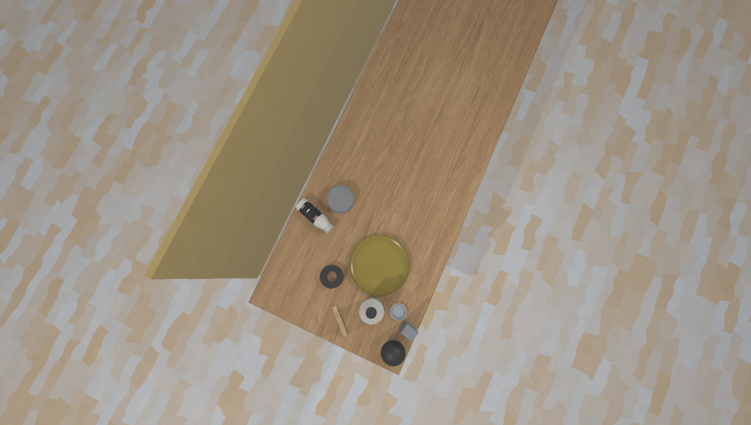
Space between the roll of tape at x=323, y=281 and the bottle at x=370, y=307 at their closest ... 8.6 centimeters
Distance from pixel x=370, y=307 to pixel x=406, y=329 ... 11.7 centimeters
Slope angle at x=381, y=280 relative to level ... 0 deg
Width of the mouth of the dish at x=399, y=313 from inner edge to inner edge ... 4.5 centimeters
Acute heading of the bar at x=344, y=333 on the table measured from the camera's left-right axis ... 67 deg
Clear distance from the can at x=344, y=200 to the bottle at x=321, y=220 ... 2.8 centimeters
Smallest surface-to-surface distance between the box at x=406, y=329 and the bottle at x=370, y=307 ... 6.2 centimeters
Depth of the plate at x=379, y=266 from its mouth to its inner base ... 1.0 centimeters
